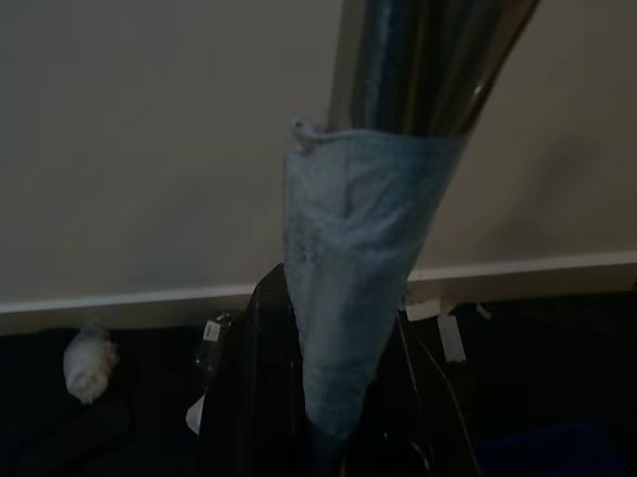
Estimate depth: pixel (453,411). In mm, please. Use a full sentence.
Pixel (453,411) has a depth from the camera of 66 millimetres.

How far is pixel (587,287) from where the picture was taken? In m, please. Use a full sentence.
Along the camera's viewing axis, pixel (587,287) is 0.812 metres out.

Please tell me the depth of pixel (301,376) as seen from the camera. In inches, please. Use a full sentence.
From the lens, pixel (301,376) is about 2.6 inches away.

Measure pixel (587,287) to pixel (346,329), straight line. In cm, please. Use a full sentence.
distance from pixel (587,287) to pixel (346,329) is roughly 85.8 centimetres

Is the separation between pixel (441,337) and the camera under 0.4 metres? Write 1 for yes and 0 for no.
0

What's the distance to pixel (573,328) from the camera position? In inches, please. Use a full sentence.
The estimated depth of pixel (573,328) from the camera is 31.5 inches.

